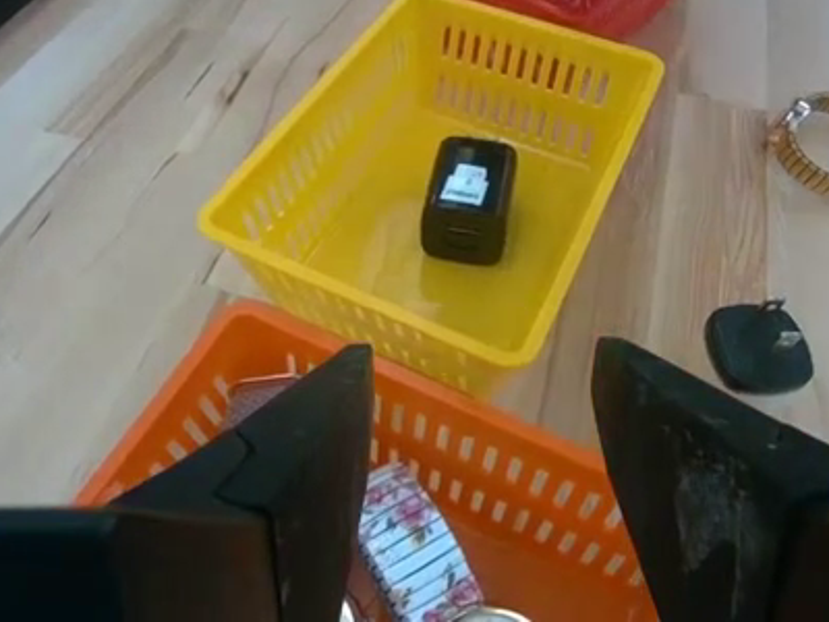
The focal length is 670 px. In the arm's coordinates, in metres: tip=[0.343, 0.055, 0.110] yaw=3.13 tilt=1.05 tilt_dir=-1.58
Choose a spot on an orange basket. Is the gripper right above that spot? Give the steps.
Orange basket: at (446, 457)
Going straight down, the gripper lands at: (466, 572)
Gap right in the picture ≈ -0.005 m
Gap up in the picture ≈ 0.022 m
Picture right, in the arm's axes = (cos(yaw), sin(yaw)) = (cos(3.13), sin(3.13)) = (-1.000, 0.012)
Picture up, in the arm's axes = (-sin(yaw), cos(yaw)) = (-0.012, -1.000)
Move = gap right × picture right + gap up × picture up = -0.005 × (-1.000, 0.012) + 0.022 × (-0.012, -1.000) = (0.005, -0.022) m
New position = tip + move = (0.343, 0.055) + (0.005, -0.022) = (0.348, 0.033) m
Length of the move = √(0.005² + (-0.022)²) = 0.023 m
Lined up (within 0.02 m)? 0.023 ≥ 0.02, so no
